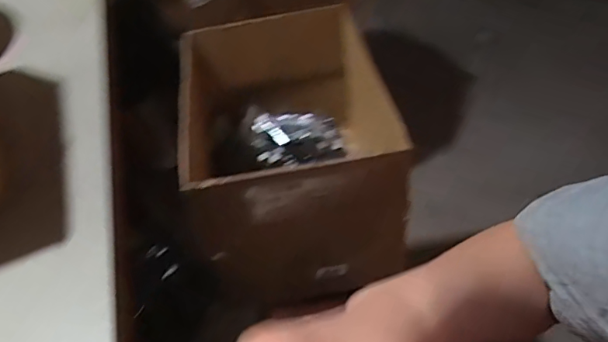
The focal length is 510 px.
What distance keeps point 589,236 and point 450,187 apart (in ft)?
3.292

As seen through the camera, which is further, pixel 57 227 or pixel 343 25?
pixel 343 25

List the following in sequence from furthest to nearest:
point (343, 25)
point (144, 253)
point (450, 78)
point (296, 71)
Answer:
point (450, 78) → point (144, 253) → point (296, 71) → point (343, 25)

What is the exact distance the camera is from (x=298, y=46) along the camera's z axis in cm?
76.7

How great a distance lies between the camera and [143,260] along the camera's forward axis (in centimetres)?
89.4

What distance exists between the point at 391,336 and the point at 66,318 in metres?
0.302

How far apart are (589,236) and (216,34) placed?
1.885 ft

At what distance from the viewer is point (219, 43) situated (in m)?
0.749

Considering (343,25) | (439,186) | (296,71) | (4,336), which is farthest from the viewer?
(439,186)

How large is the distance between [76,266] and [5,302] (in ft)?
0.186

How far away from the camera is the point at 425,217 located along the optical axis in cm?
132.0

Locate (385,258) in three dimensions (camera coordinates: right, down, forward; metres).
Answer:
(0.100, 0.107, 0.633)

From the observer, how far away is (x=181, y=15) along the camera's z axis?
87.9cm

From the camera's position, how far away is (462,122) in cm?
170.7

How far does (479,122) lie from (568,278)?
1.489m

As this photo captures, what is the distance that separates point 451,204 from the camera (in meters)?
1.299

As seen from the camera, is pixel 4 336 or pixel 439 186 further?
pixel 439 186

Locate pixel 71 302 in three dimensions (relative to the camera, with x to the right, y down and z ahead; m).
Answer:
(-0.194, 0.109, 0.426)

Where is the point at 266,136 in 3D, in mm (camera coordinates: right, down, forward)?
(-58, -54, 796)

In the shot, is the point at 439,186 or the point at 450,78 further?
the point at 450,78

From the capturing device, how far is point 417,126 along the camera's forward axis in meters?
1.691

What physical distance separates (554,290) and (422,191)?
0.952 metres

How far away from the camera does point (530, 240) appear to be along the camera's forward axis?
352mm
